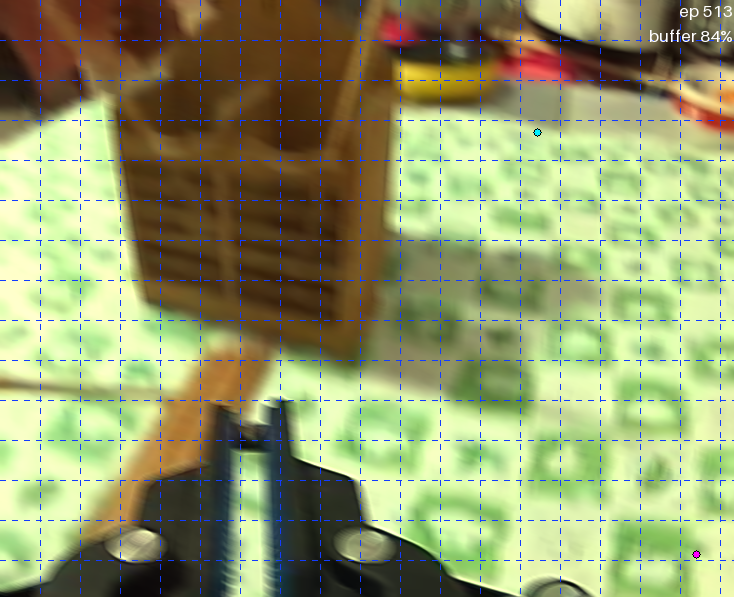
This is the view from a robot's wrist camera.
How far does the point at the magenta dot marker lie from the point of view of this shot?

about 0.245 m

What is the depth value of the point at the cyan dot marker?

about 0.633 m

